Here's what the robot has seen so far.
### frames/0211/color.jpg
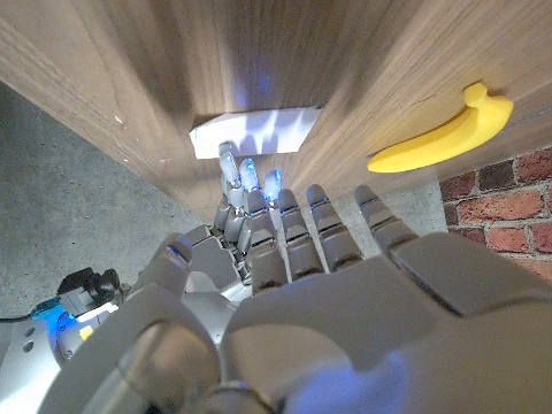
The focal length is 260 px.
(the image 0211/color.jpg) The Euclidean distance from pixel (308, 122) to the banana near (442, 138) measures 6 inches.
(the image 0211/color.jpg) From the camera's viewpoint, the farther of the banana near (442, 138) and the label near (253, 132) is the banana.
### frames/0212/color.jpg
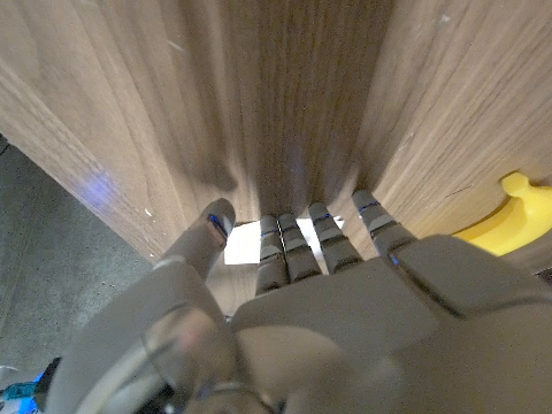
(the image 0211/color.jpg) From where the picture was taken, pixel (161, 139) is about 8 inches away.
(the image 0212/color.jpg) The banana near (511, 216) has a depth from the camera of 8 inches.
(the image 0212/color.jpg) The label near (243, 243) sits 8 inches from the camera.
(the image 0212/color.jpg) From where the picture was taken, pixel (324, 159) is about 6 inches away.
